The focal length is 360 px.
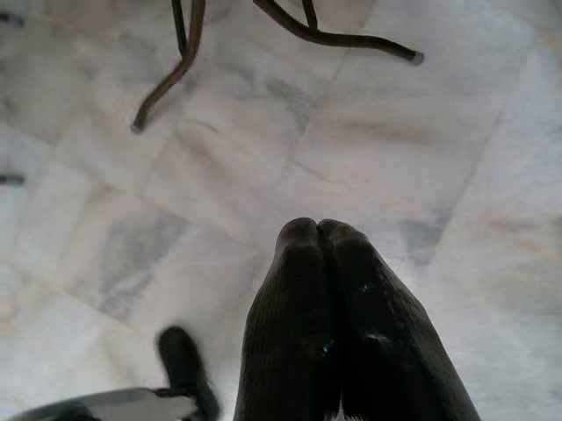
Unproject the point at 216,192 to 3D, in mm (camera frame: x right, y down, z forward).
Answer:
(-136, -30, 736)

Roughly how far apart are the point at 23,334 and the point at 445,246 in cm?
88.9

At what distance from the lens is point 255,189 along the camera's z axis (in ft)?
2.37

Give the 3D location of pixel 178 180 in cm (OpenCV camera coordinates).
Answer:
(-22.2, -5.8, 76.2)

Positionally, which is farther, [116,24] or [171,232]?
[116,24]

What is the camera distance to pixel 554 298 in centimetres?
60.0

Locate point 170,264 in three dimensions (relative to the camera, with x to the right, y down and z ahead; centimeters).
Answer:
(-22.6, 11.7, 72.0)

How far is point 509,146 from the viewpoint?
664mm

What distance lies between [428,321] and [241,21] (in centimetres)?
90.5

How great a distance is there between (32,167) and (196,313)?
0.57m

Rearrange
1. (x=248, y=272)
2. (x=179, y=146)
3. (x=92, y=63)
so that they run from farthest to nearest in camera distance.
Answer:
1. (x=92, y=63)
2. (x=179, y=146)
3. (x=248, y=272)

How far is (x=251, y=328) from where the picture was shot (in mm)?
65

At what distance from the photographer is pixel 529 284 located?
61.0 centimetres

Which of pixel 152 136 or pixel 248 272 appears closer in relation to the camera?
pixel 248 272

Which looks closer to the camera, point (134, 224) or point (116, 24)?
point (134, 224)

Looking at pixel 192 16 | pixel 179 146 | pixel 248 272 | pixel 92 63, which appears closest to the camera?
pixel 192 16

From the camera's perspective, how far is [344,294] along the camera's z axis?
0.206 ft

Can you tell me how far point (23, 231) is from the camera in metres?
0.83

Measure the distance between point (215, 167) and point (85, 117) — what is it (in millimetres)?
385

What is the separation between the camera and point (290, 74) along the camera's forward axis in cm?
77.0

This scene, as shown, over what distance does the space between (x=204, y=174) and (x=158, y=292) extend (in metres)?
0.26

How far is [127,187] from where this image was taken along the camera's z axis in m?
0.79

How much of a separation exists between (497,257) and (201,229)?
559mm
